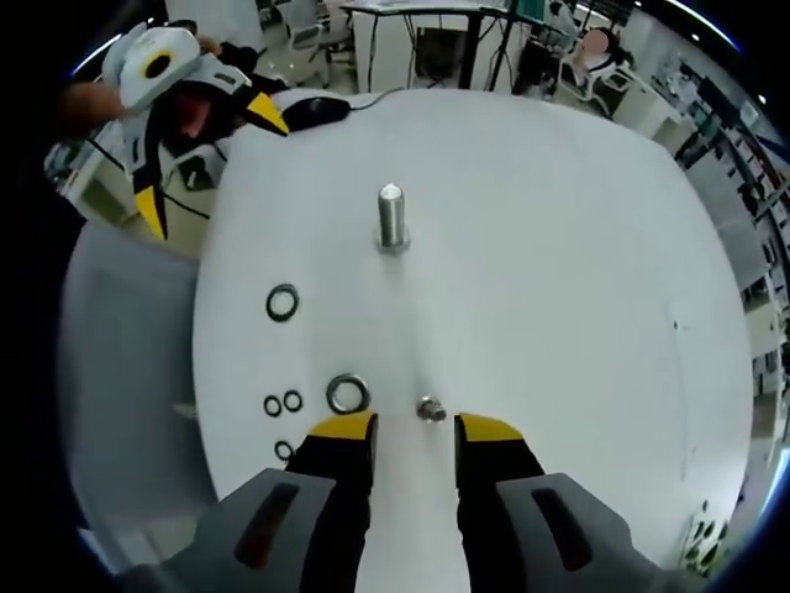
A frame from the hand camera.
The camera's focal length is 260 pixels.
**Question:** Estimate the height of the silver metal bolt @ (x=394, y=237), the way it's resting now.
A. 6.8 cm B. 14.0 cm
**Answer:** A

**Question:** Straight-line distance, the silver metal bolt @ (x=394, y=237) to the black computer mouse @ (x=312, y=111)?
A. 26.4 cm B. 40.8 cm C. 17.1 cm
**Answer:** A

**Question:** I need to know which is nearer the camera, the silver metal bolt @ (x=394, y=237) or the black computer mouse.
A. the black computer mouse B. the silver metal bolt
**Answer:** B

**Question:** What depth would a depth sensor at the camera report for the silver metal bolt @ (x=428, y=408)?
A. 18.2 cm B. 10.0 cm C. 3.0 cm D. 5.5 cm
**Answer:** A

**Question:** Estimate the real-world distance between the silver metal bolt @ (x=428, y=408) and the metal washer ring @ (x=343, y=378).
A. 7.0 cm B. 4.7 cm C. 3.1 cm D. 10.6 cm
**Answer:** A

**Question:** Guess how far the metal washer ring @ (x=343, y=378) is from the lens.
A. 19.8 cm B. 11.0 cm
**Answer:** A

